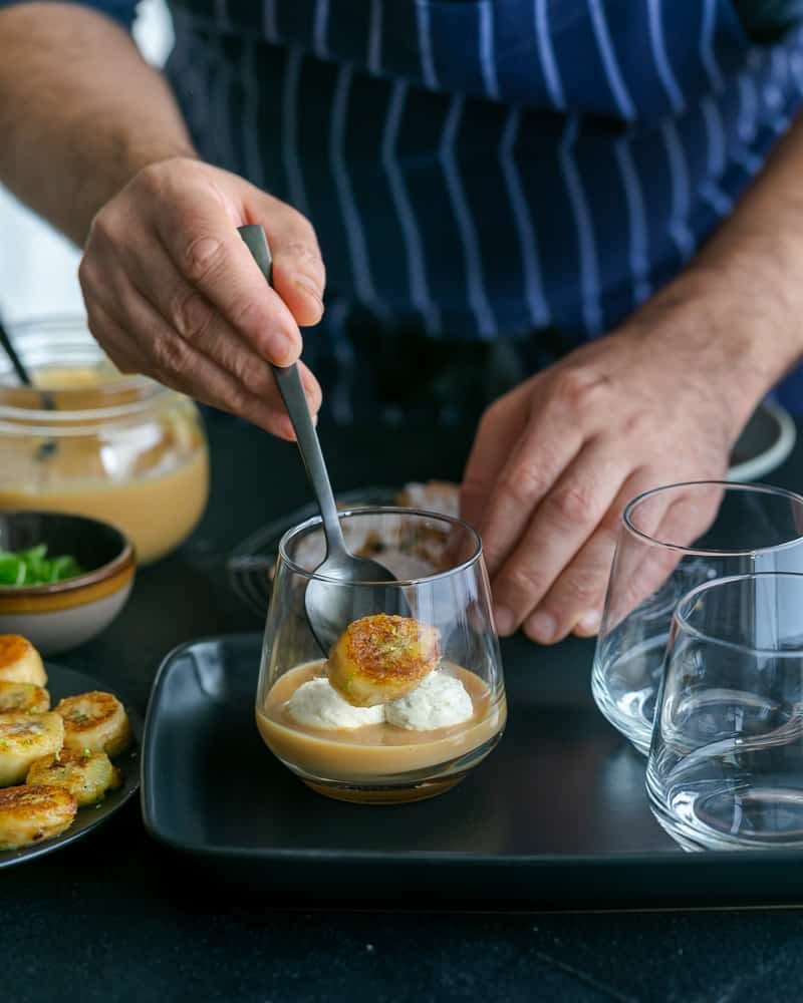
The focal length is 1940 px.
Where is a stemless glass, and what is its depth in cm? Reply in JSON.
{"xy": [427, 602], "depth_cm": 63.1}
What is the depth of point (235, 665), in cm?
74.7
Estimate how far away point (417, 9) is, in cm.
92.5
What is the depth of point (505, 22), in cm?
93.0
